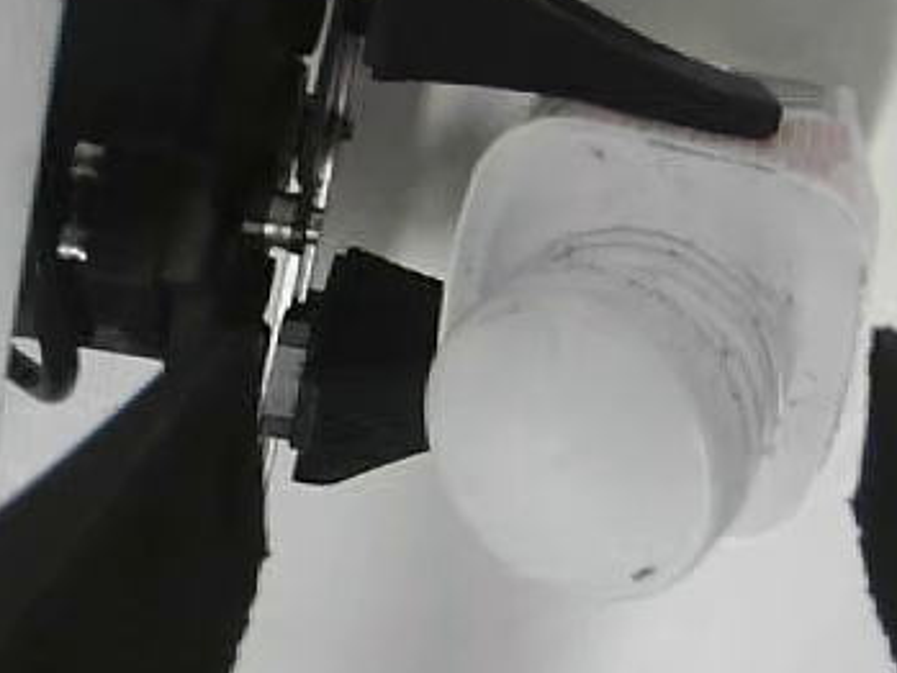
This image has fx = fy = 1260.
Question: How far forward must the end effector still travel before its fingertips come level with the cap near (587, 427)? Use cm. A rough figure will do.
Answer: about 2 cm

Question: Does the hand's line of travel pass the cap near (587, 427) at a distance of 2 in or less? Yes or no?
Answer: yes

